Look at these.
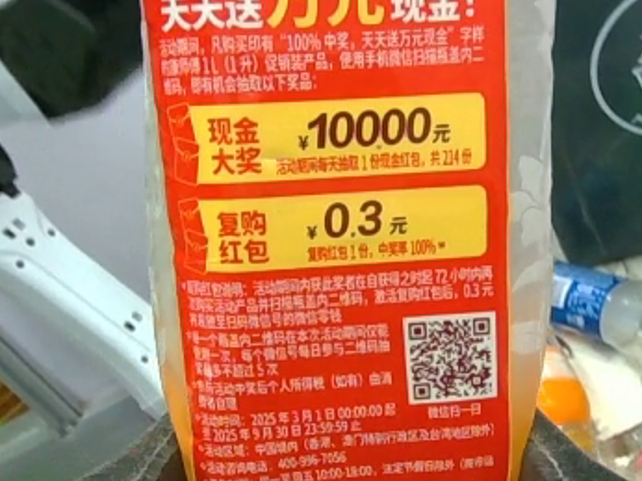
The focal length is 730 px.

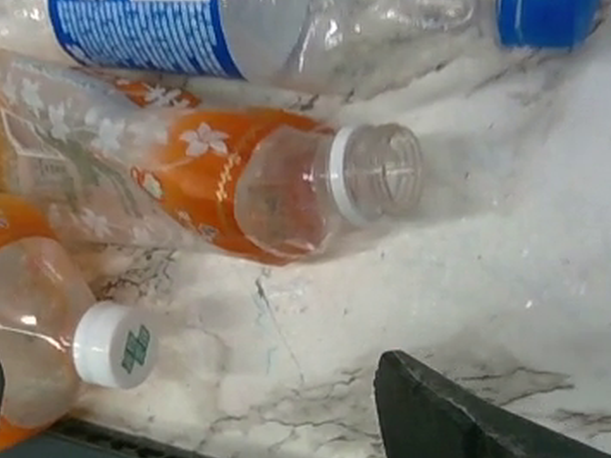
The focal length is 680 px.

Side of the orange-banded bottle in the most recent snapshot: left.
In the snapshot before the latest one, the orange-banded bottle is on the right.
